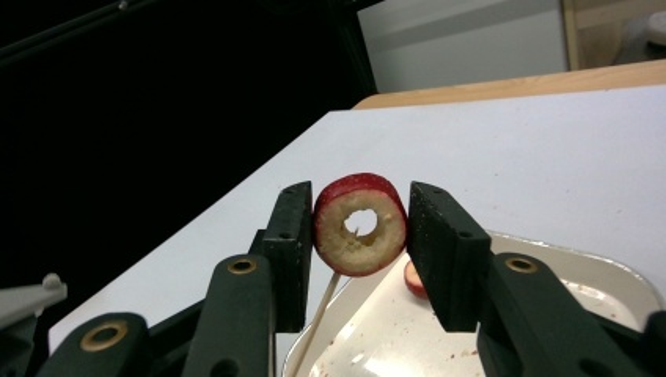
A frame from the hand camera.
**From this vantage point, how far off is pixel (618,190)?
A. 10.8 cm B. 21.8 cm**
B

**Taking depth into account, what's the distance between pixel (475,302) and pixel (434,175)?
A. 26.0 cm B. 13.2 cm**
A

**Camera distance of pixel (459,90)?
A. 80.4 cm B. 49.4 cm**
B

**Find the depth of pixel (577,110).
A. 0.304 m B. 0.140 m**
A

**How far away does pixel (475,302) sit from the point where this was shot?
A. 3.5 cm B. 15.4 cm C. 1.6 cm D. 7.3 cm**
D

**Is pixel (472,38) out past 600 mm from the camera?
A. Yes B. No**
A

